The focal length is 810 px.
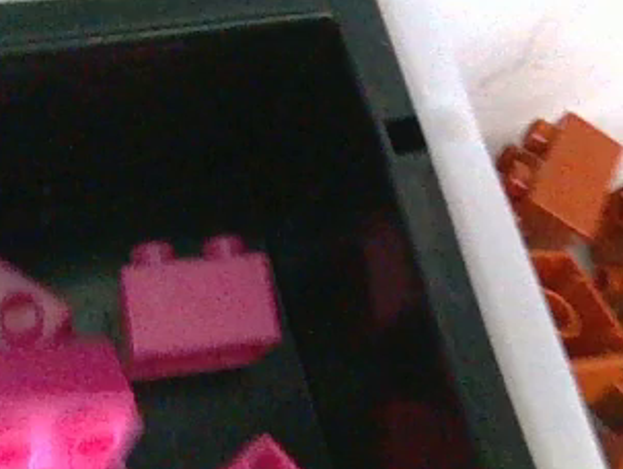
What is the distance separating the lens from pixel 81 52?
13.6 cm

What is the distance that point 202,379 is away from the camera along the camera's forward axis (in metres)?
0.197

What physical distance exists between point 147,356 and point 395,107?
0.234ft

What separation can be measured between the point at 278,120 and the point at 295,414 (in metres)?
0.074

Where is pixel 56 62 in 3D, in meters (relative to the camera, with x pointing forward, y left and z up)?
(0.136, 0.042, 0.028)

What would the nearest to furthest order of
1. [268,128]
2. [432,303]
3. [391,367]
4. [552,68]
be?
1. [432,303]
2. [391,367]
3. [268,128]
4. [552,68]

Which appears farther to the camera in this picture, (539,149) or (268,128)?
(539,149)

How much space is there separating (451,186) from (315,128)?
0.035m

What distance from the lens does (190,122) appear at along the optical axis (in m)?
0.169

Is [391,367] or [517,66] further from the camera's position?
[517,66]

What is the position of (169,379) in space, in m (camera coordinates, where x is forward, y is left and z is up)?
(0.195, 0.034, -0.035)

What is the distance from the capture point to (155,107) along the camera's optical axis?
6.27 inches

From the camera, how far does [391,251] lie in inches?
5.87

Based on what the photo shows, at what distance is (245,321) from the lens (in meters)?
0.172

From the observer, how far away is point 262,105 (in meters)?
0.171

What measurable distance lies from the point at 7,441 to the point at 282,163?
8.2 centimetres

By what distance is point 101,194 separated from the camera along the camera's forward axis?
0.195 meters

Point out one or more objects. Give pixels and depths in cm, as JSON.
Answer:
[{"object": "black tray", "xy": [118, 19], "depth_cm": 13.7}]
